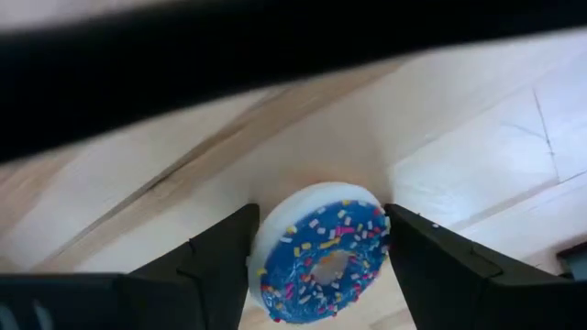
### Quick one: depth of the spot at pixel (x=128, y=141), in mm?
86 millimeters

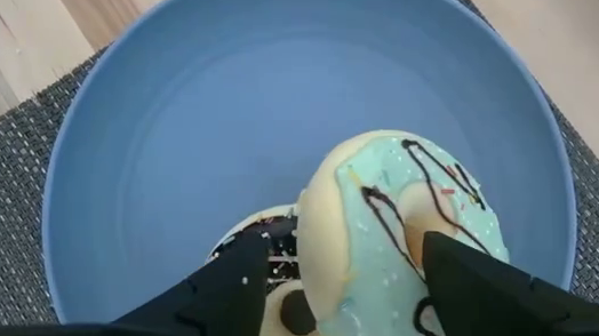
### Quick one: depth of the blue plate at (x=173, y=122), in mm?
163 millimeters

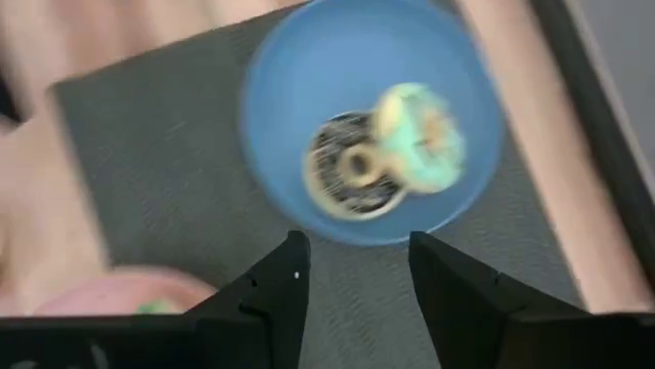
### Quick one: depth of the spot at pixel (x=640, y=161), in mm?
285 millimeters

